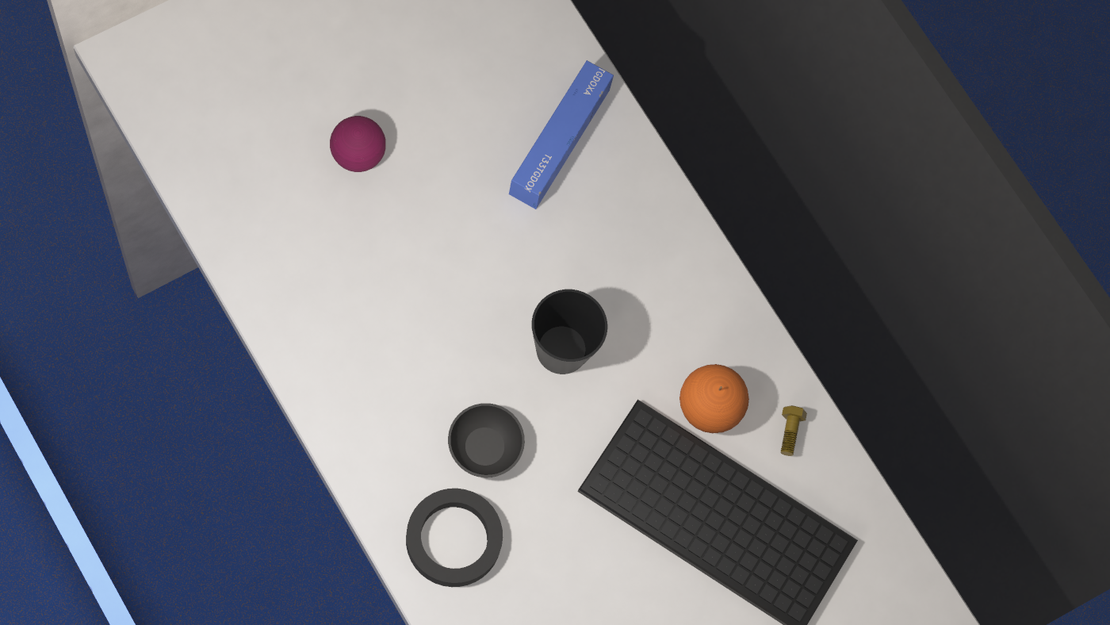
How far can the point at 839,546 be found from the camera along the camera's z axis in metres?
2.389

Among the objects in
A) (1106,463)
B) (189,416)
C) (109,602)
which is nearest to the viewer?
(109,602)

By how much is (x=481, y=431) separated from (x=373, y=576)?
3.061 feet

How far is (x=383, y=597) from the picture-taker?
10.712 feet

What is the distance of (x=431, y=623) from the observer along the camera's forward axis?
7.657 ft

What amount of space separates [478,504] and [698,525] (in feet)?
0.832

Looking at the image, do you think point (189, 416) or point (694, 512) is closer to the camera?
point (694, 512)

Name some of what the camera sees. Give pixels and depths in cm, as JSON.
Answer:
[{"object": "ball", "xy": [357, 143], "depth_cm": 244.2}, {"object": "cup", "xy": [568, 330], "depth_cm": 245.6}]

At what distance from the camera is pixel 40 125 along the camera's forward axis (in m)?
3.463

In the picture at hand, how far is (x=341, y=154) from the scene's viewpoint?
2.450 metres

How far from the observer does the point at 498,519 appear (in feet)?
7.725

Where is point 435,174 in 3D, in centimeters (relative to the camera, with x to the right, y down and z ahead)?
(-14.4, -16.7, 250.8)

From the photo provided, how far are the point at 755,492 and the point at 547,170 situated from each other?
1.487 ft

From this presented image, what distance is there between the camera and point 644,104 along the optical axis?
314.3 cm

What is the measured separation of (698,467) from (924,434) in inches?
19.97

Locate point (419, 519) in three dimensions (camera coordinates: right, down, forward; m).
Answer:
(-0.153, 0.234, 2.346)

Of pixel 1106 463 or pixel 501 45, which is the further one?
pixel 501 45

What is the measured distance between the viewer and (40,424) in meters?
3.302
